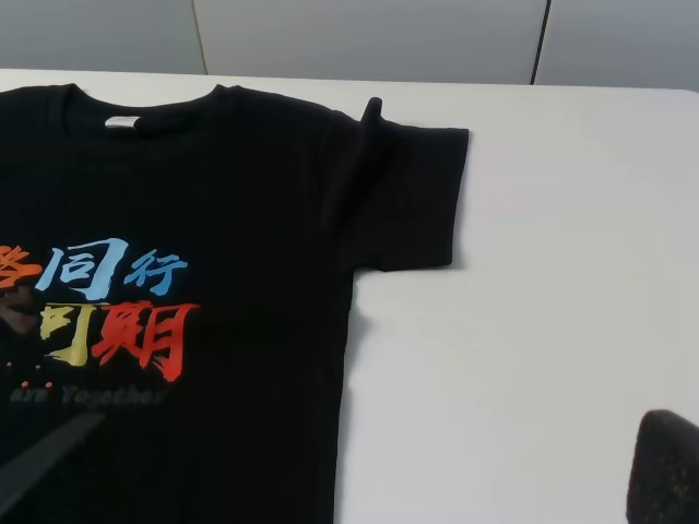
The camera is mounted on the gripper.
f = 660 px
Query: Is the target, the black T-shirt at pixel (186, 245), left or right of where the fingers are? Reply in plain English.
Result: Left for the black T-shirt.
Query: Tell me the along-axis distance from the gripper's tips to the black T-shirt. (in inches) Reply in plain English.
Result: That'd be 14.5 inches.
